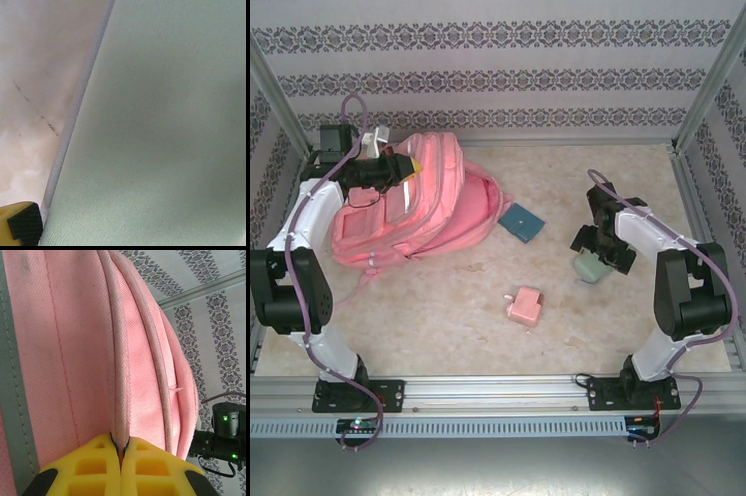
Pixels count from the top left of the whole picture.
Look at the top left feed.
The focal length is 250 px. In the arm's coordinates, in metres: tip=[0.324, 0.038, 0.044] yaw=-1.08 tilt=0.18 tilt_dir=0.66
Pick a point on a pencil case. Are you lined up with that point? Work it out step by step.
Pencil case: at (192, 124)
Going straight down, the gripper lands at: (163, 185)
Offset right in the image ≈ 0.013 m
Offset up in the image ≈ 0.028 m
Image right, in the arm's axes = (cos(yaw), sin(yaw)) = (cos(-1.08), sin(-1.08)) = (0.471, -0.882)
Image up, in the arm's axes = (-sin(yaw), cos(yaw)) = (0.882, 0.471)
Move = offset right × image right + offset up × image up = 0.013 × (0.471, -0.882) + 0.028 × (0.882, 0.471) = (0.031, 0.002) m
Goal = tip + move = (0.324, 0.038) + (0.031, 0.002) = (0.355, 0.040) m
Distance to move = √(0.031² + 0.002²) = 0.031 m
Lined up (within 0.02 m)? 0.031 ≥ 0.02, so no
